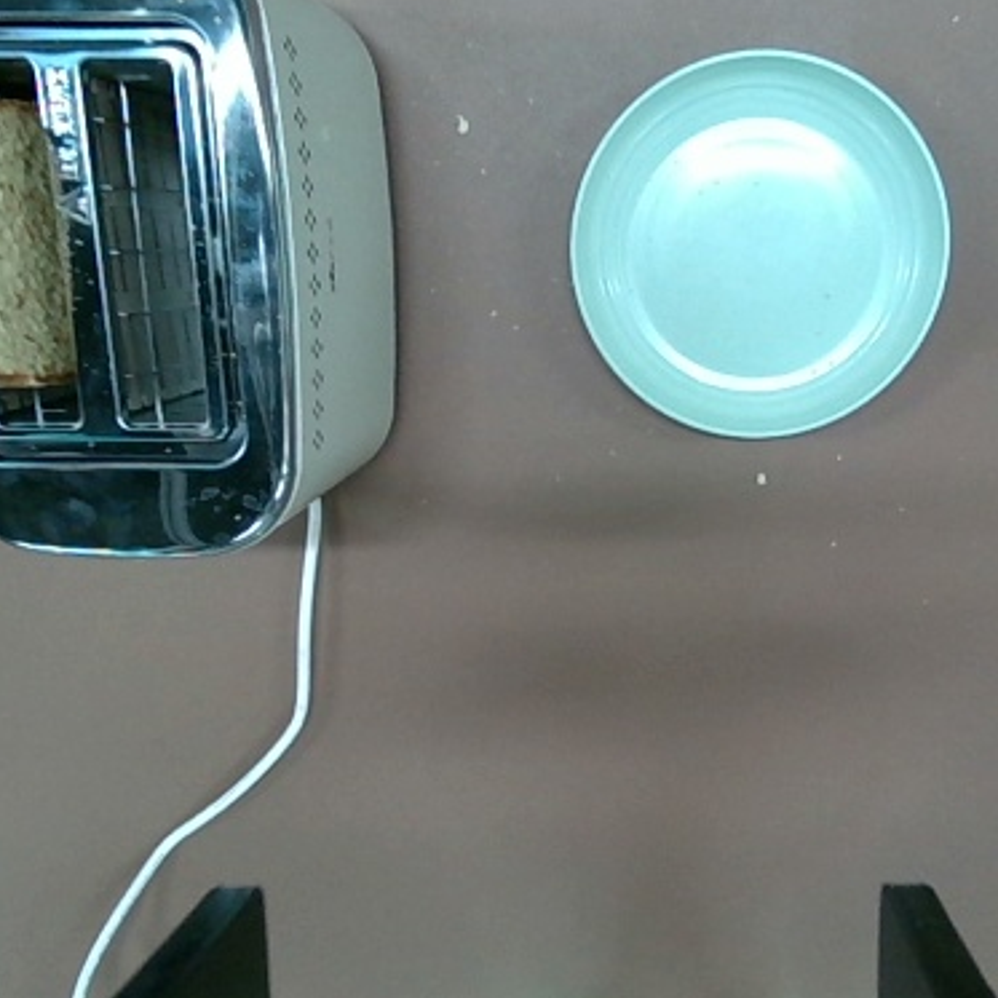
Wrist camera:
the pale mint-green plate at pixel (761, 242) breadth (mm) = 199
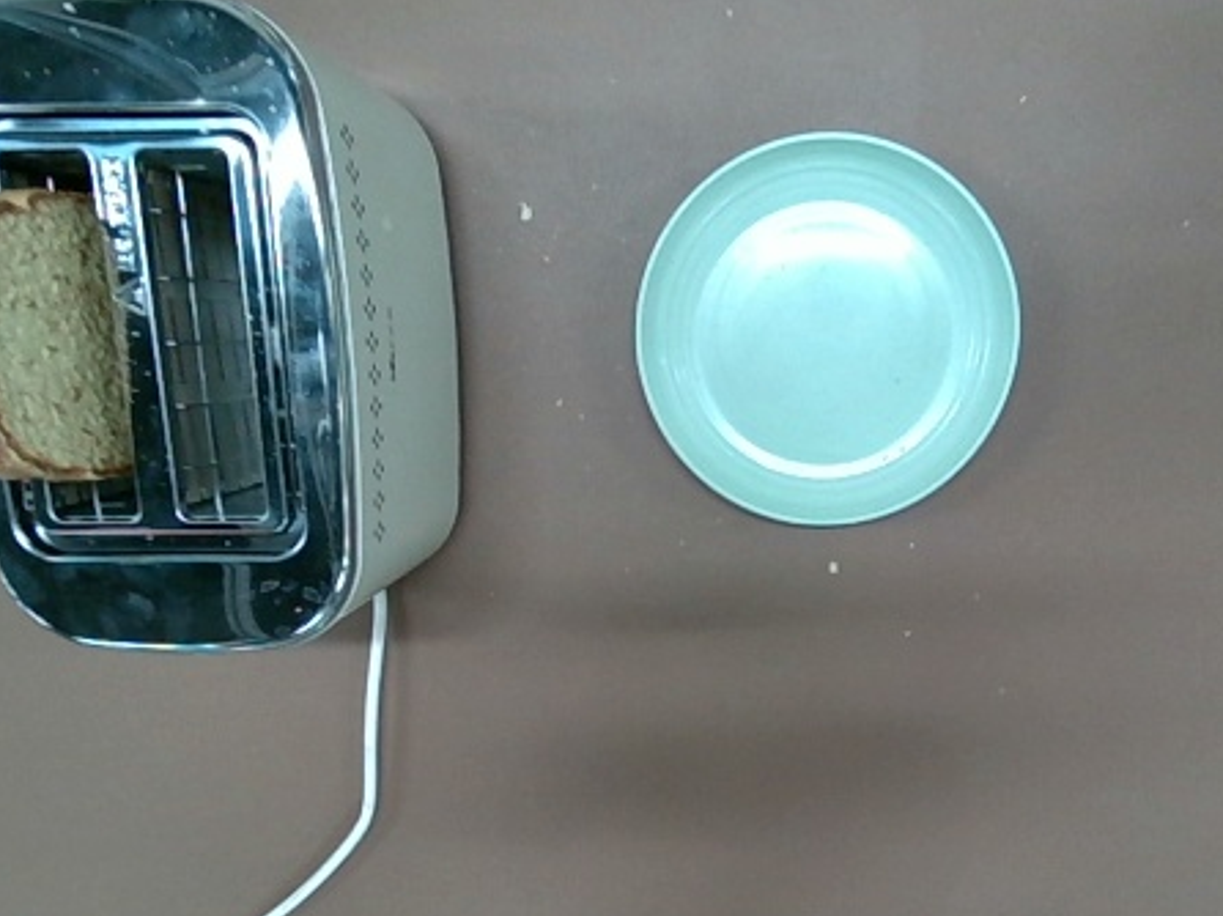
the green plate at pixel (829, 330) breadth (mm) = 201
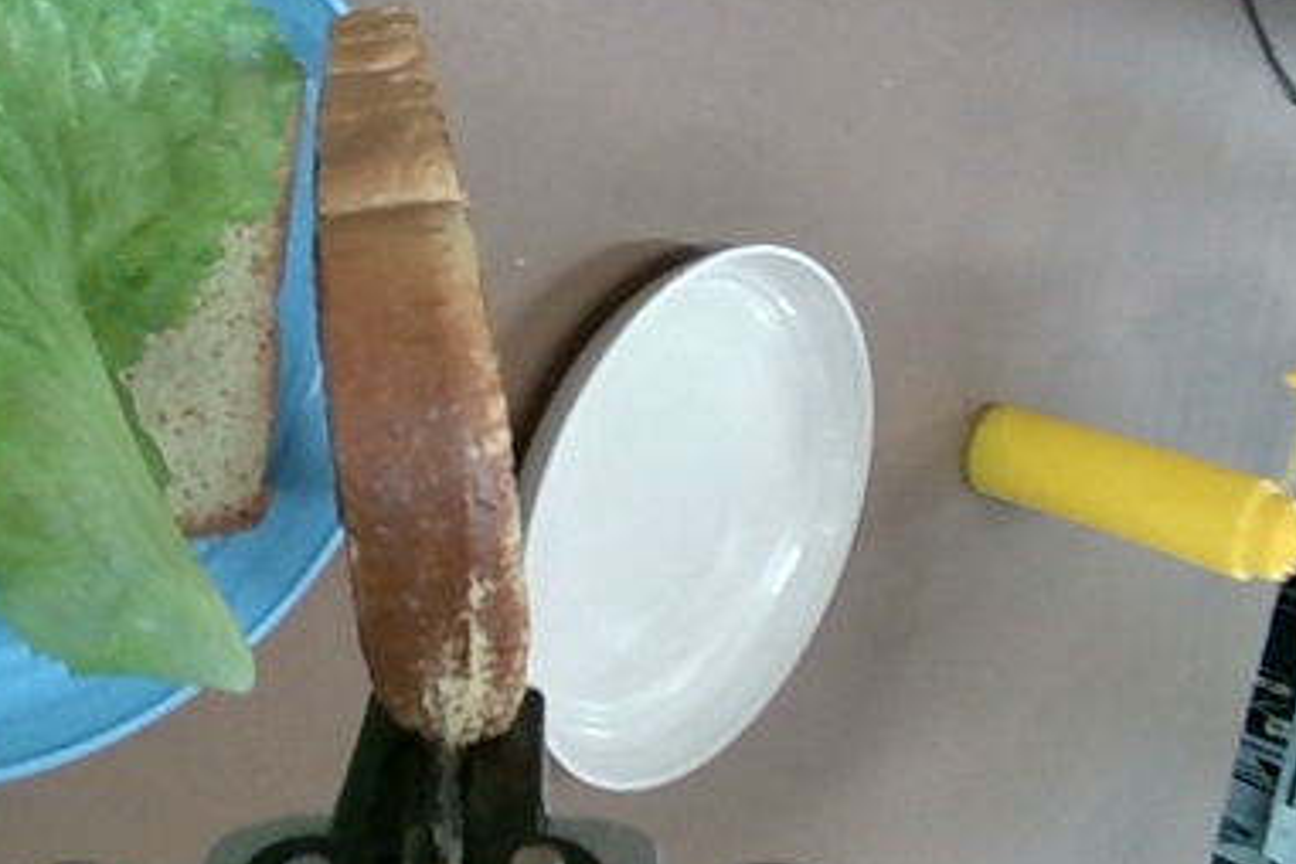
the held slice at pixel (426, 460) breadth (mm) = 17
